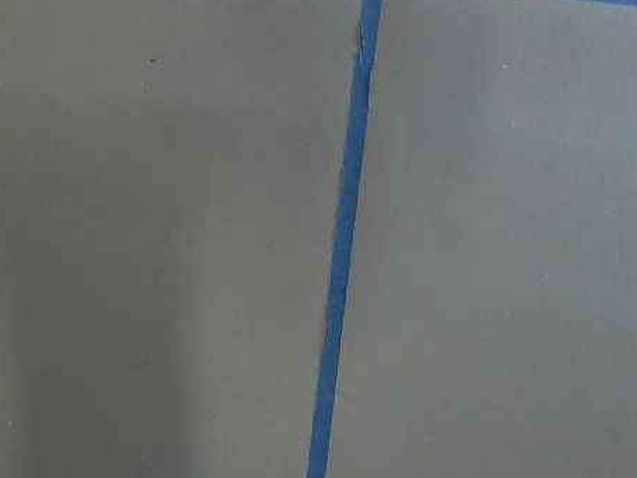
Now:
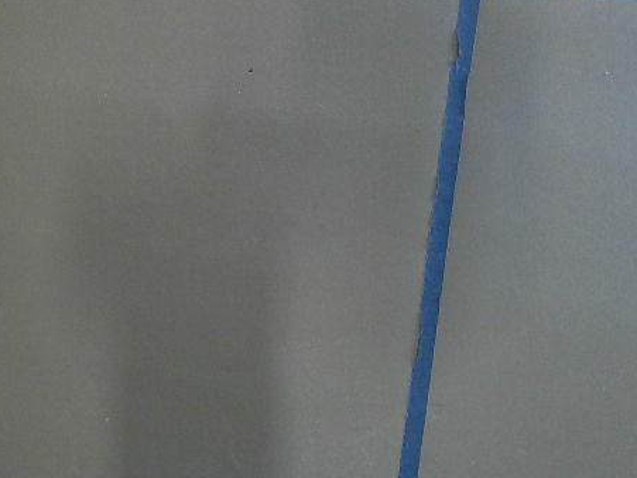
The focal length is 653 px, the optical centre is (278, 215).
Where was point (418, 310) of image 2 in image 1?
[325, 302]
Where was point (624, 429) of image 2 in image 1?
[523, 411]
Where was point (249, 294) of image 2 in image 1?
[155, 290]
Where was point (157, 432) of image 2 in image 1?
[62, 433]
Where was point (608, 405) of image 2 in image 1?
[507, 388]
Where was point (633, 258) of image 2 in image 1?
[530, 246]
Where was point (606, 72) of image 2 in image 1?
[504, 66]
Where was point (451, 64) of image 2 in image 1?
[355, 56]
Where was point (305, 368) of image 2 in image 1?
[214, 363]
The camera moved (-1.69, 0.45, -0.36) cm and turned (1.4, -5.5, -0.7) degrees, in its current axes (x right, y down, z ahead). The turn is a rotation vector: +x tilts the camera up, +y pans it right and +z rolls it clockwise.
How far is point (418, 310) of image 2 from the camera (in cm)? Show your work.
Match in image 1: (325, 302)
Lens distortion: small
Without the rotation = (325, 302) rotated by (-1.4, 5.5, 0.7) degrees = (388, 320)
Shift in x = 388 - 418 = -30 px
Pixels from centre = 388 - 278 = 110 px
Depth = (focal length * move right - pixels from centre * move ahead) / shift = (653 * (-1.69) - 110 * (-0.36)) / (-30) = (-1103.57 - (-39.6)) / (-30) = -1063.97 / (-30) = 35.5 cm
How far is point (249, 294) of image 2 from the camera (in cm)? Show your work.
Match in image 1: (155, 290)
Lens distortion: small
Without the rotation = (155, 290) rotated by (-1.4, 5.5, 0.7) degrees = (218, 304)
Shift in x = 218 - 249 = -31 px
Pixels from centre = 218 - 278 = -60 px
Depth = (focal length * move right - pixels from centre * move ahead) / shift = (653 * (-1.69) - (-60) * (-0.36)) / (-31) = (-1103.57 - 21.6) / (-31) = -1125.17 / (-31) = 36.3 cm
